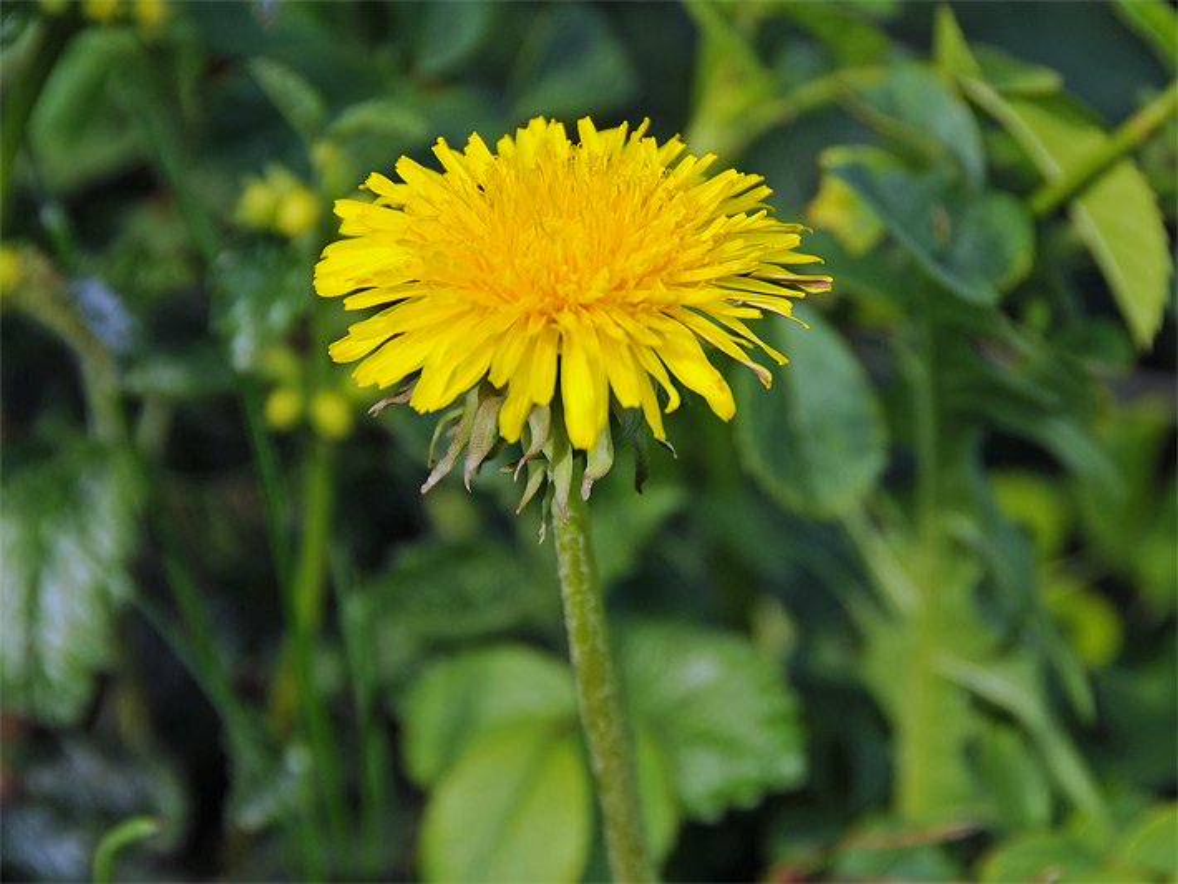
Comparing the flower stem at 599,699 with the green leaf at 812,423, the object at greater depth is the green leaf.
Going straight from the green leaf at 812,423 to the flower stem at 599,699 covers 5 centimetres.
